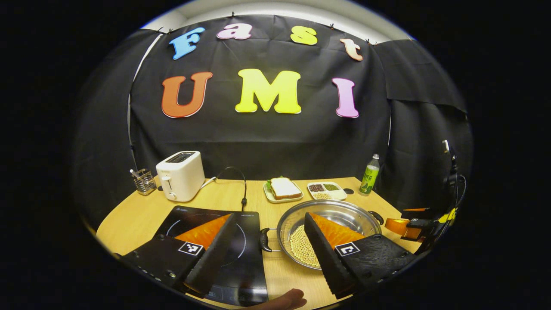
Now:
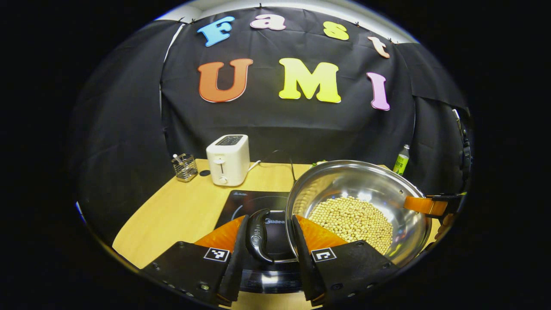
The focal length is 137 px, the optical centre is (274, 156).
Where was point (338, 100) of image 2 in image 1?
[298, 110]
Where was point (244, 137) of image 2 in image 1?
[196, 153]
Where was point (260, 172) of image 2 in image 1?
[214, 188]
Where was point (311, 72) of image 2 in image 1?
[270, 82]
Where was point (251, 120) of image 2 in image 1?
[209, 135]
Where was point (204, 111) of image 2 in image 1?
[165, 126]
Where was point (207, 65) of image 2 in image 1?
[171, 79]
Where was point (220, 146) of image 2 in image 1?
[168, 163]
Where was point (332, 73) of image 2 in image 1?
[292, 82]
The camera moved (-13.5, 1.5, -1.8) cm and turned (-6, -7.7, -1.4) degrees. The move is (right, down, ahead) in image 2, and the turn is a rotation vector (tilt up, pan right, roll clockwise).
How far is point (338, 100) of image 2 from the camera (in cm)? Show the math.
In image 1: (298, 110)
Lens distortion: too large to triangulate
Estimated depth: about 67.7 cm
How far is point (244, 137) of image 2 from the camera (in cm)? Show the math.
In image 1: (196, 153)
Lens distortion: too large to triangulate
Estimated depth: about 58.4 cm
